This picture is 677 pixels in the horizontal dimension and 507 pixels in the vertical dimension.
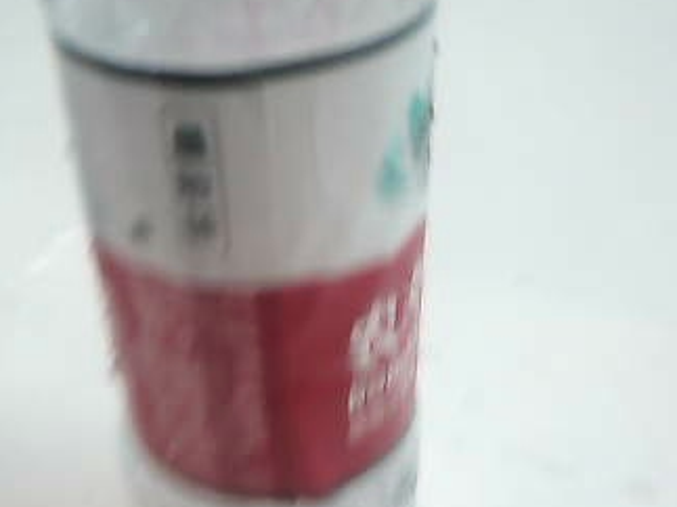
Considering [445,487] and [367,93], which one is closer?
[367,93]

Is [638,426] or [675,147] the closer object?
[638,426]

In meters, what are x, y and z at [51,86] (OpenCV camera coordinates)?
(-0.124, -0.072, 0.400)

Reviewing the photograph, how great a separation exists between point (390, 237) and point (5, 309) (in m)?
0.167

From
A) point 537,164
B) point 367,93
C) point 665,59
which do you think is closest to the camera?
point 367,93

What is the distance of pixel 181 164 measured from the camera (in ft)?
0.441

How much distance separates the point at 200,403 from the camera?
0.542 ft

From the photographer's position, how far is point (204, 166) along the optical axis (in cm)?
13.4

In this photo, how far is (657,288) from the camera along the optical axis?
0.288m

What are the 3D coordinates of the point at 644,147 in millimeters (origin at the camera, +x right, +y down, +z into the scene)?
(110, -39, 354)

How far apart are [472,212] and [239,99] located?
7.92 inches

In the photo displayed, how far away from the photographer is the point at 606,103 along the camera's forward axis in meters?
0.382

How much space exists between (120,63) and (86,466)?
13.3 cm

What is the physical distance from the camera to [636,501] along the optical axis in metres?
0.226

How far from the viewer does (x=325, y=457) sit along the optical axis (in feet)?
0.576

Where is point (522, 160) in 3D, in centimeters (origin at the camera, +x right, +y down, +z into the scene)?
(6.6, -3.4, 34.8)

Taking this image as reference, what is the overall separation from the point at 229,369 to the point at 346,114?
0.164ft

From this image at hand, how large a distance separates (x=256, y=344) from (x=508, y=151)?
0.714 ft

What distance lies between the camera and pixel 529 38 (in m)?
0.434

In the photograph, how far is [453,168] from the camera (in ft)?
1.130

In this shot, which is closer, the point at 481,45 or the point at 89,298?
the point at 89,298

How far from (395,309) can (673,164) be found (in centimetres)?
21.1

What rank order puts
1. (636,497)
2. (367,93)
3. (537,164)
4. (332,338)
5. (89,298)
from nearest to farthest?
(367,93), (332,338), (636,497), (89,298), (537,164)
